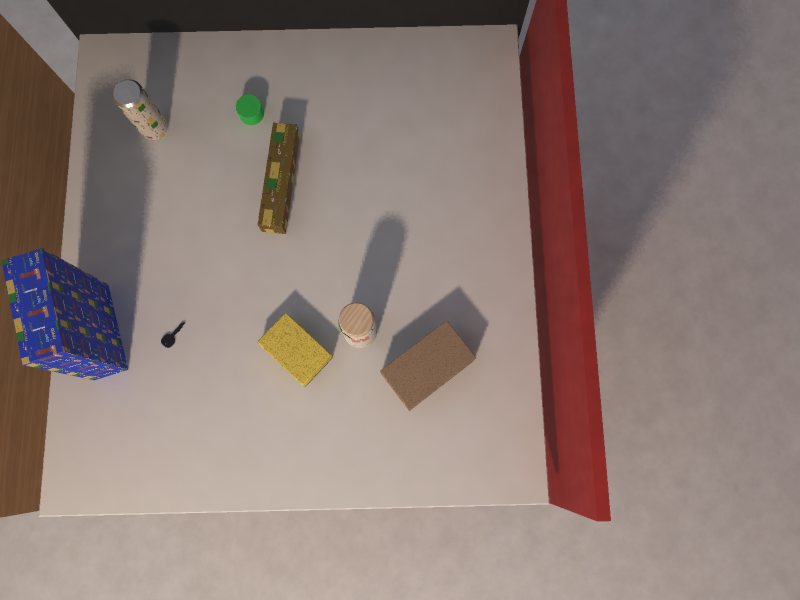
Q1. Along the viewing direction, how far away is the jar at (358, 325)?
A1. 108.1 cm

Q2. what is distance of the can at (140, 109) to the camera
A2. 117.3 cm

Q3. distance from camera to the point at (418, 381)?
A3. 113.4 cm

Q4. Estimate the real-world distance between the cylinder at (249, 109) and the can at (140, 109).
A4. 19.2 cm

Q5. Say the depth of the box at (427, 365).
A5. 114.0 cm

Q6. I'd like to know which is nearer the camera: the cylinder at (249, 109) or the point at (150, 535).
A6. The cylinder at (249, 109)

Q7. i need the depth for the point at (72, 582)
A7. 195.1 cm

